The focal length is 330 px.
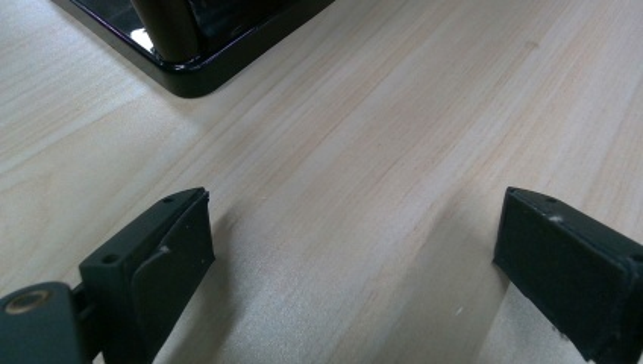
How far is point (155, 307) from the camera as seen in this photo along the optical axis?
2.51 inches

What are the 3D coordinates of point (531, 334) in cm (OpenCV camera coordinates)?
(5.9, 4.3, 9.2)

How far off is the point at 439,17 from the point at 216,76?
0.350ft

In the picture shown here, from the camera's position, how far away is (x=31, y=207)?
0.108m

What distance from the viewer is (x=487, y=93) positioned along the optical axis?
5.26 inches

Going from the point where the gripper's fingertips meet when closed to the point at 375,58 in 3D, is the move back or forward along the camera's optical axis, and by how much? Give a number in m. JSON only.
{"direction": "forward", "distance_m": 0.028}

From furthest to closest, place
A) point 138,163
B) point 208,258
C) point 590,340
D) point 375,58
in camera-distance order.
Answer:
point 375,58 > point 138,163 > point 208,258 > point 590,340

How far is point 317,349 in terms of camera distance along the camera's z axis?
90 millimetres

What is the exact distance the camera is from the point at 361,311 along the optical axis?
0.312ft

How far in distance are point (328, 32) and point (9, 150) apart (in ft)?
0.433

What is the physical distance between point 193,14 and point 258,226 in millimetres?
77

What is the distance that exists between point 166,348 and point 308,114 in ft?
0.292

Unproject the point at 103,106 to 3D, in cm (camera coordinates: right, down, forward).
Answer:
(-8.5, -2.9, 12.7)

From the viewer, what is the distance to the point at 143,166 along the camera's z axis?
116mm

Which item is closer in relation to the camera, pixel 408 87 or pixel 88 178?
pixel 88 178

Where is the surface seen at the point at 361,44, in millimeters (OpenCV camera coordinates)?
(17, -61, 145)

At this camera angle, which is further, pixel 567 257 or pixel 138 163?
pixel 138 163

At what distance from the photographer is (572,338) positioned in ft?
0.222

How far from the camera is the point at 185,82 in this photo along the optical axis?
123mm

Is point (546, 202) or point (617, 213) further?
point (617, 213)

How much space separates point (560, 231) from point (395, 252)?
1.81 inches

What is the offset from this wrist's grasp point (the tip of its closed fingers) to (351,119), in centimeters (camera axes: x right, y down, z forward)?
(0.2, -3.2, 1.3)

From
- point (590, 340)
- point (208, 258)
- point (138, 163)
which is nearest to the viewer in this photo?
point (590, 340)

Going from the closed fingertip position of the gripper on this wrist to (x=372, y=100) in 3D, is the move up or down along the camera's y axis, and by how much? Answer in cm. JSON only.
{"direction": "up", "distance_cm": 4.0}

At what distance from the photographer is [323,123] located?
0.125 meters

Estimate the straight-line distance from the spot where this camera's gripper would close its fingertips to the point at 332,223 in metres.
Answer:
0.011
